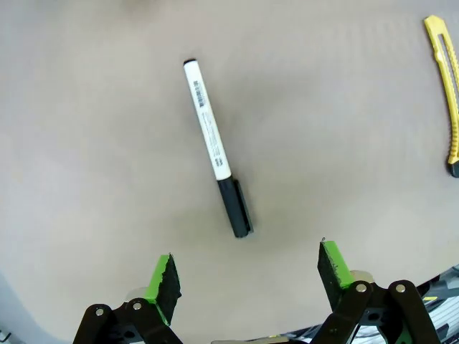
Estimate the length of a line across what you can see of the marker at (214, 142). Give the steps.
Real size ≈ 13.8 cm
Opposite edges: (188, 59), (245, 235)
Size in pixels = sqrt((245 - 188)^2 + (235 - 59)^2) = 185 px
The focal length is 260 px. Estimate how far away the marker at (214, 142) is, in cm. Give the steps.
Distance = focal length * real size / size in pixels = 260 * 13.8 / 185 = 19.4 cm
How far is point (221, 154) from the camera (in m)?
0.187
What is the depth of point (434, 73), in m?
0.157
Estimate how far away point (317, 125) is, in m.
0.181
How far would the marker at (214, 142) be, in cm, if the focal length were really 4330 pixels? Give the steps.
Distance = focal length * real size / size in pixels = 4330 * 13.8 / 185 = 323.0 cm
